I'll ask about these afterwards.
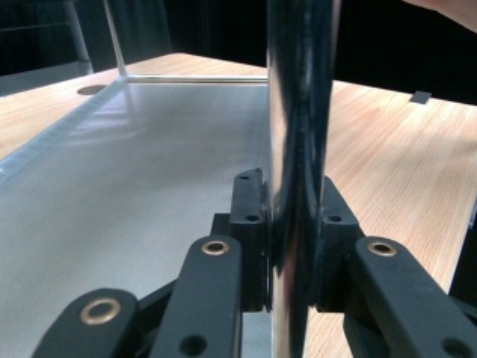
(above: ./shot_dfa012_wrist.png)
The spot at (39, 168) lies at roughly 31.6 cm from the camera.
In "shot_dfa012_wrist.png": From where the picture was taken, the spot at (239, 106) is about 44.1 cm away.
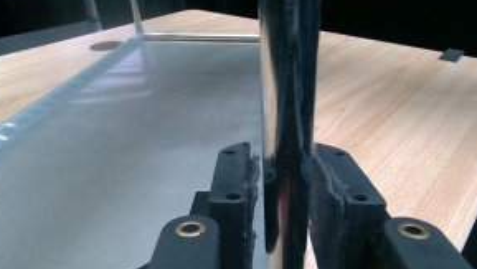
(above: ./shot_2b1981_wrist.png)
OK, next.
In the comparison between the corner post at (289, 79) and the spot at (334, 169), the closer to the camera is the corner post at (289, 79).
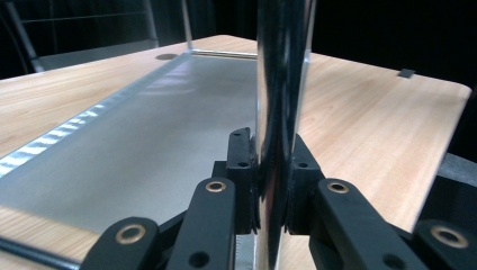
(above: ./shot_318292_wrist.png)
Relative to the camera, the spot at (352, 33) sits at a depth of 103.6 cm.
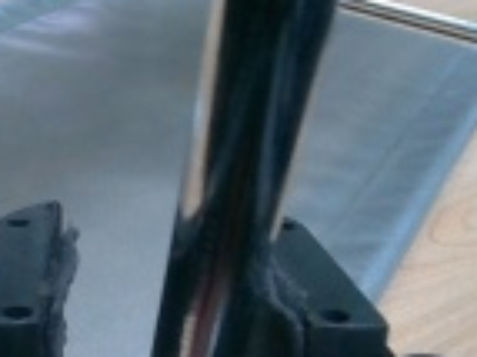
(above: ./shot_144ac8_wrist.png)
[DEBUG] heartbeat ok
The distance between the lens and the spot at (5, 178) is 27.7 cm.
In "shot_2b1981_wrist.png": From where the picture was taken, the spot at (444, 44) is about 103.9 cm away.
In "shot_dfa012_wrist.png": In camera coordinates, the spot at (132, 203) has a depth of 26.7 cm.
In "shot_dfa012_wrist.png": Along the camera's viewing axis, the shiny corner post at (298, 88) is 5.7 cm out.
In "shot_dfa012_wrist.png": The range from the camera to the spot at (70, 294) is 19.4 cm.
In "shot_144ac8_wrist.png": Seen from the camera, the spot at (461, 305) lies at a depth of 26.9 cm.
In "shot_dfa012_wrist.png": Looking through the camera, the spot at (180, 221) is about 24.6 cm away.
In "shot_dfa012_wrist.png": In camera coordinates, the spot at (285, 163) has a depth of 6.3 cm.
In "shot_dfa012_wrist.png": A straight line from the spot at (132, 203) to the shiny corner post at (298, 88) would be 23.3 cm long.
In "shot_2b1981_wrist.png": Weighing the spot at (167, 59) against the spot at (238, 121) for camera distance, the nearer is the spot at (238, 121).
